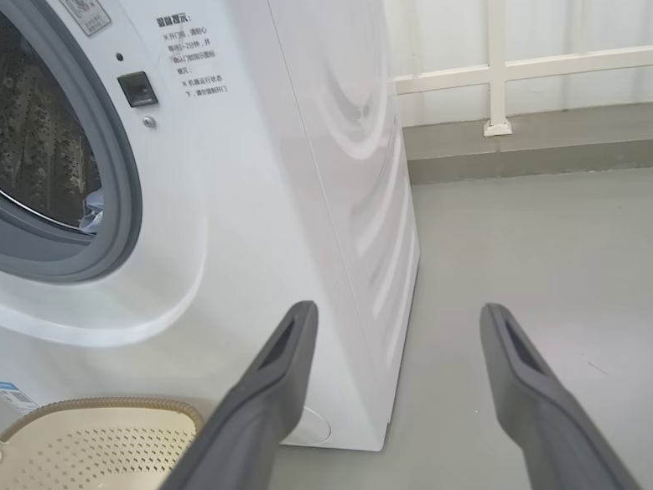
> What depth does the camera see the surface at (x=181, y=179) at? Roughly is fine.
33 cm or so.
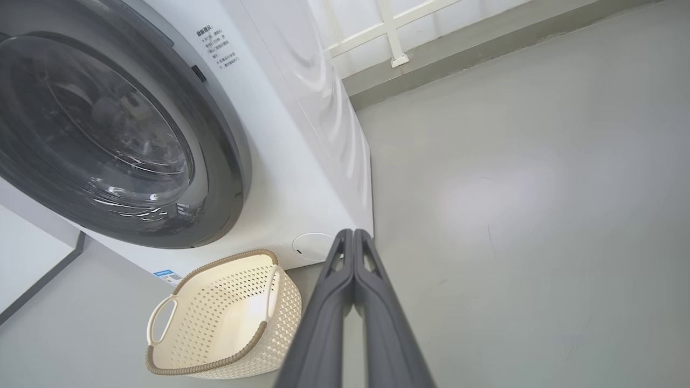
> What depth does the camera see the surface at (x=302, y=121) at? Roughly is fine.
38 cm or so.
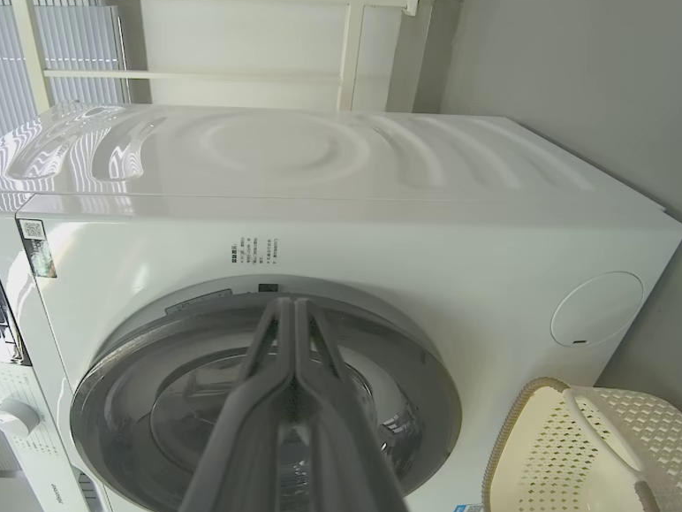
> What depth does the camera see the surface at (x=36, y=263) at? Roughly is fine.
38 cm or so.
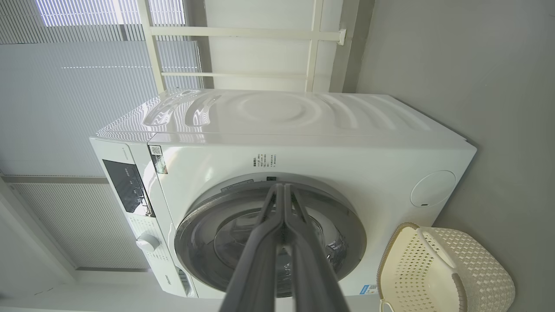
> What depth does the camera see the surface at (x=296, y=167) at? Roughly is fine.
42 cm or so.
